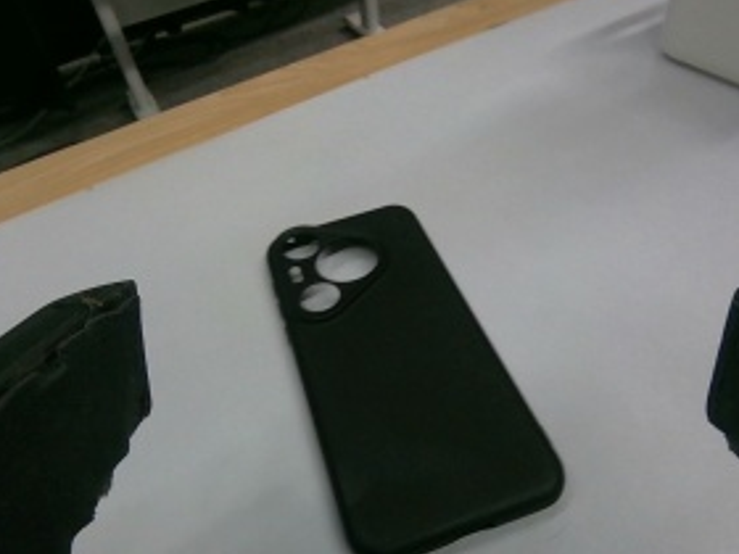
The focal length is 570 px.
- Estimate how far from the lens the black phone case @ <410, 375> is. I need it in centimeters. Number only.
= 22.1
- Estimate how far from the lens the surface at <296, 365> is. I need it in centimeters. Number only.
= 24.1
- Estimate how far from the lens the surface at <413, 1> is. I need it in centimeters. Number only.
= 202.9
